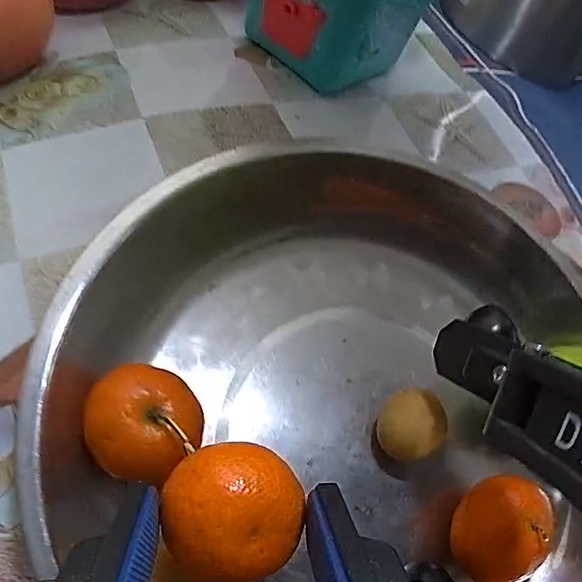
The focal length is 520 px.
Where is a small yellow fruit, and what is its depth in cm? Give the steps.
Location: (412, 423)
Opposite edges: (401, 390), (420, 460)
Apparent span = √((420 − 401)² + (460 − 390)²) = 73 px
Actual span ≈ 2.4 cm
Depth = focal length × actual span ÷ apparent span = 520 × 2.4 ÷ 73 = 17.1 cm
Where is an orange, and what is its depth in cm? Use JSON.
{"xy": [233, 513], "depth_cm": 11.2}
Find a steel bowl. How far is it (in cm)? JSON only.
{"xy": [133, 270], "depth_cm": 16.7}
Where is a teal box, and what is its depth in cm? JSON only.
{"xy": [329, 6], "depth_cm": 19.5}
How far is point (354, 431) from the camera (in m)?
0.182
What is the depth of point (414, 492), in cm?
17.7
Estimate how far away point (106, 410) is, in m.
0.144
